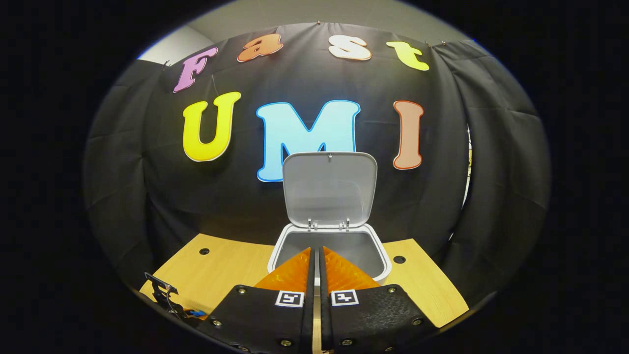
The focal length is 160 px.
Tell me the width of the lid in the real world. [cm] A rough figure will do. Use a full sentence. The breadth of the lid is about 19 cm.
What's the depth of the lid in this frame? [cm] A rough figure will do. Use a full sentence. The distance from the camera to the lid is 31 cm.
